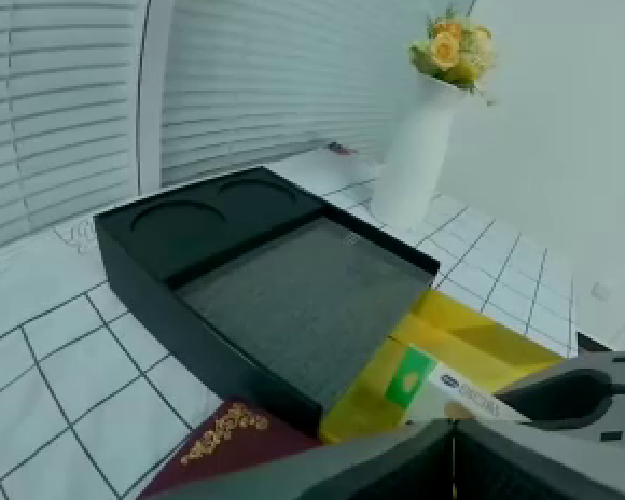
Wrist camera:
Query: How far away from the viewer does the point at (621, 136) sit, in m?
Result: 0.880 metres.
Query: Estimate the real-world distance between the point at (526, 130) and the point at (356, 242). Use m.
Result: 1.237 metres.
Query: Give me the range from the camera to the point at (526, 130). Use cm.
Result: 112.1 centimetres.
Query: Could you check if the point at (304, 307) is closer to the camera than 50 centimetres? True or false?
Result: True.
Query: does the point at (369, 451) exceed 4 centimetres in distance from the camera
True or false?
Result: True.
